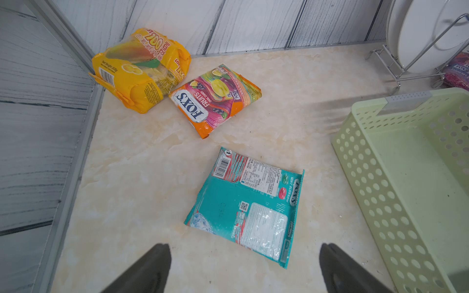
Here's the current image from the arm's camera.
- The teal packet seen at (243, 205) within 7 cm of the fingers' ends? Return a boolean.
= False
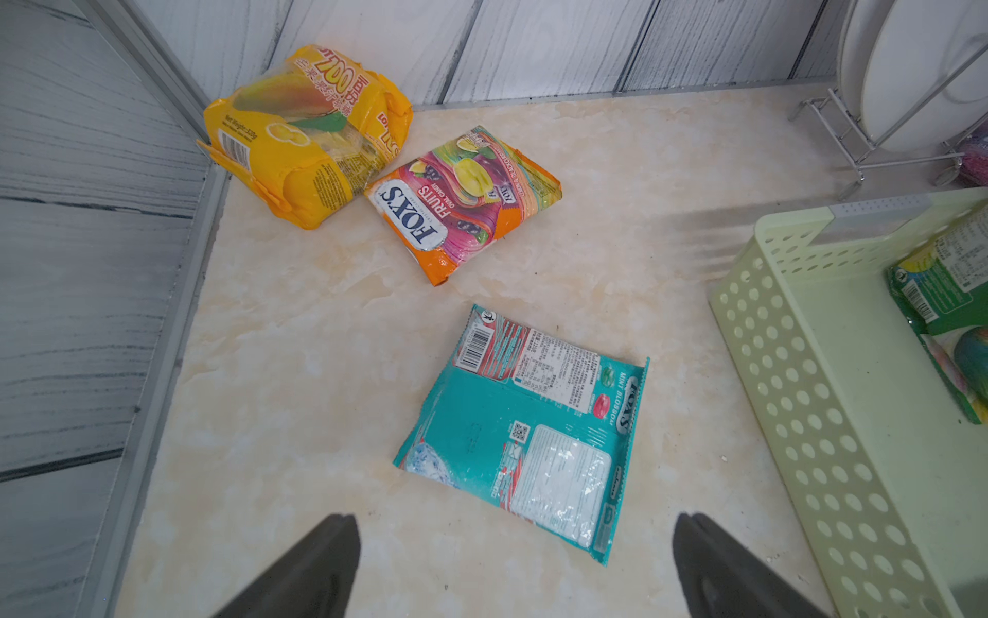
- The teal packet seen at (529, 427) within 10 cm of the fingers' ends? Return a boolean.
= False
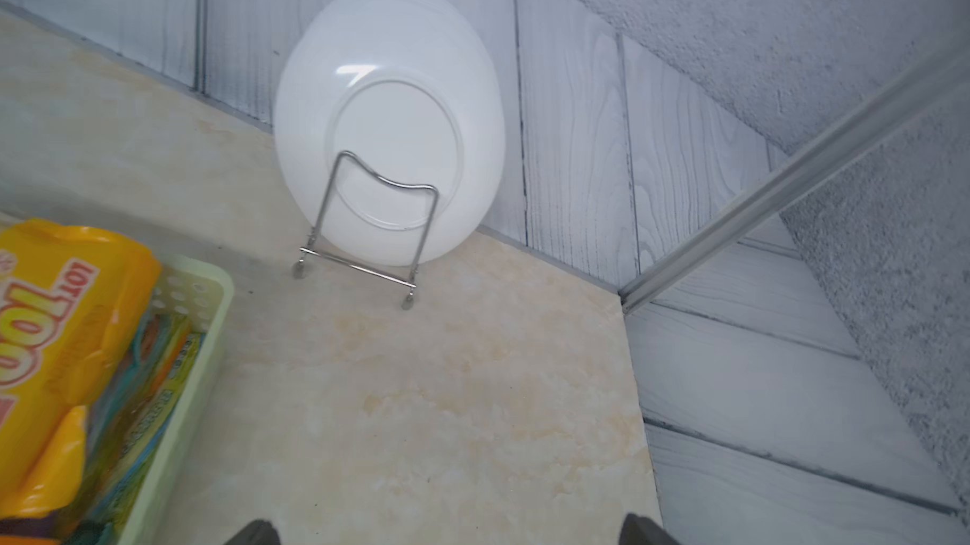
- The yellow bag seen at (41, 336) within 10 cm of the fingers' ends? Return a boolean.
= False
